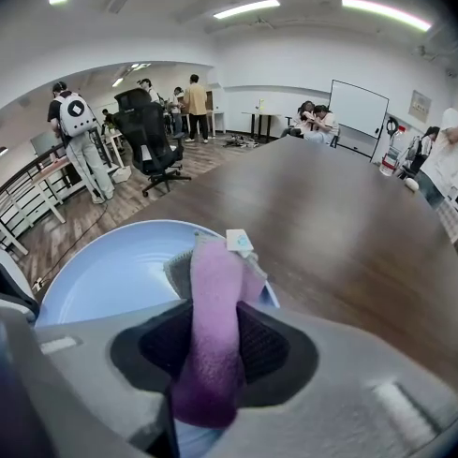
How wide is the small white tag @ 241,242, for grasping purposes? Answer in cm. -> ~2.0cm
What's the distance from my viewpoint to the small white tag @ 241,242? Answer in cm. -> ~11.6cm
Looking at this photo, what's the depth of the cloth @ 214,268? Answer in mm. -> ~106mm
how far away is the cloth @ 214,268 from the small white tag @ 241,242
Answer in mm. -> ~31mm
